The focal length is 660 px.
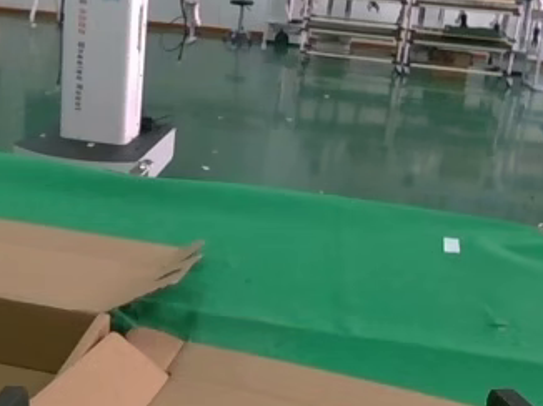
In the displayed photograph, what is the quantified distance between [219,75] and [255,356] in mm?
4833

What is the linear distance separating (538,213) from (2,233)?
9.619ft

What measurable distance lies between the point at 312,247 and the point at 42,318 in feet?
1.034

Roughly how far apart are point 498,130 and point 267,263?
4.153 metres

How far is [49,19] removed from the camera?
21.964ft

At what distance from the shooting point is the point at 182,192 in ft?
2.568

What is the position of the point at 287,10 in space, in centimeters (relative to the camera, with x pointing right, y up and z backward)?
(15.6, 189.7, -633.4)

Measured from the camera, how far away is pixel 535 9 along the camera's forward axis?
5835mm

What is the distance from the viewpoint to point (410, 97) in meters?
5.134

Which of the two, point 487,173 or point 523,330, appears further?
point 487,173

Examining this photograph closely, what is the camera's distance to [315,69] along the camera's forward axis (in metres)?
5.771

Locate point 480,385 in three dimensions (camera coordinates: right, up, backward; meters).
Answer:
(0.147, -0.128, -0.495)

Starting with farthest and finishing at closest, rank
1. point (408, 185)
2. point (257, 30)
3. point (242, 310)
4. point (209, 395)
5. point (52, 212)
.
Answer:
point (257, 30)
point (408, 185)
point (52, 212)
point (242, 310)
point (209, 395)

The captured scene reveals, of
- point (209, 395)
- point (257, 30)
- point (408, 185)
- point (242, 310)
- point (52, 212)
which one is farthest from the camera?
point (257, 30)

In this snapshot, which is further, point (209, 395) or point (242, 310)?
point (242, 310)

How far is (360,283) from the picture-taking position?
62.1 centimetres

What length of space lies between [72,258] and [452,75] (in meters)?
5.876

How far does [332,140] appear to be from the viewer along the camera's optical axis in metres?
3.924

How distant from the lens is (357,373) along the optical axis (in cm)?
49.2

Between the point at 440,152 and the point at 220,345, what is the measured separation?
3603mm

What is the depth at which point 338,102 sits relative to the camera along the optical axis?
4.801m

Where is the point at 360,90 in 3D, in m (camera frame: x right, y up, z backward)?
(0.700, 0.895, -5.203)

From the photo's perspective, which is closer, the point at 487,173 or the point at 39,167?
the point at 39,167
